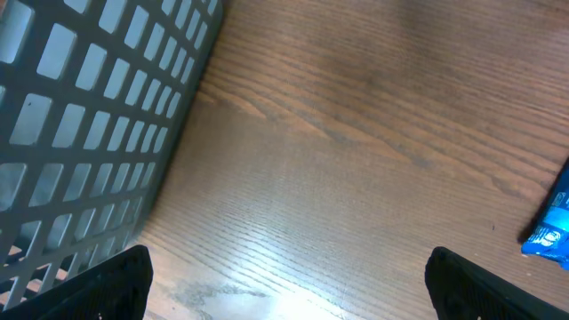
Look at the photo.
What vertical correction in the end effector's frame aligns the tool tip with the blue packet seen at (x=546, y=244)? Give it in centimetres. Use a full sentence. For the arm to point straight at the blue packet seen at (x=546, y=244), its up/down shift in the tool frame is 11 cm down.
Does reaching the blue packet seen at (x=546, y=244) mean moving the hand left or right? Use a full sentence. With the gripper as reference, the blue packet seen at (x=546, y=244) sits to the right.
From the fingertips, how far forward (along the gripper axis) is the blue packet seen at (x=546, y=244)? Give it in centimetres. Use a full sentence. In the gripper's forward direction, the gap from the tips to the blue packet seen at (x=546, y=244) measures 13 cm.
